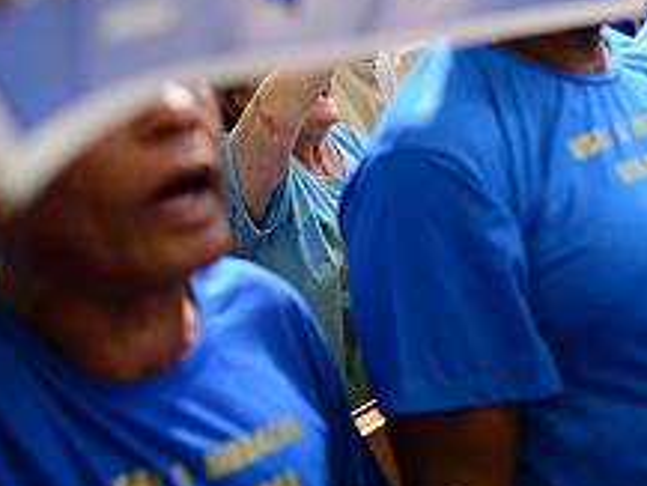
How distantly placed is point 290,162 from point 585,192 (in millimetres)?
1132

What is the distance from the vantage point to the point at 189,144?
0.96 meters

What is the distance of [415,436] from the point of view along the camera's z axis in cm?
117

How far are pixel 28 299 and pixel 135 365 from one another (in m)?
0.09

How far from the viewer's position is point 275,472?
1.08 m

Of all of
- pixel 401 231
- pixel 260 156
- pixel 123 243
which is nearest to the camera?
pixel 123 243

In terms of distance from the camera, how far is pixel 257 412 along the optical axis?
3.57 feet

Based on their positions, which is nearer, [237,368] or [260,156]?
[237,368]

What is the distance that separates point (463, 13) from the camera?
0.84 metres

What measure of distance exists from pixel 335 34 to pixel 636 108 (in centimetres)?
59

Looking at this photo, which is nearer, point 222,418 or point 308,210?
point 222,418

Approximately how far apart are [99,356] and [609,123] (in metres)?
0.52

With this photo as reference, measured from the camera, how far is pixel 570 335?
119 centimetres

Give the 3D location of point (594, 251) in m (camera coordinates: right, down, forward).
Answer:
(0.24, 0.01, 1.18)

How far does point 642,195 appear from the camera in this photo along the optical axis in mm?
1211

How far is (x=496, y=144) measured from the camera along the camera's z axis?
1165mm

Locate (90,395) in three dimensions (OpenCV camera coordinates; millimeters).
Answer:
(-164, 107, 1020)

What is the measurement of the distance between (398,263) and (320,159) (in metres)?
1.38

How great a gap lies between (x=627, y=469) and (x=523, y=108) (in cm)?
34

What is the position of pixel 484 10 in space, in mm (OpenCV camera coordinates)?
(103, -150, 853)

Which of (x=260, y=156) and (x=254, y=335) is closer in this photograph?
(x=254, y=335)

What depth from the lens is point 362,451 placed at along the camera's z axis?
50.3 inches

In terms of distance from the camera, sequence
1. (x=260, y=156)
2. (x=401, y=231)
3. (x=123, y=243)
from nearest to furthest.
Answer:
(x=123, y=243) < (x=401, y=231) < (x=260, y=156)
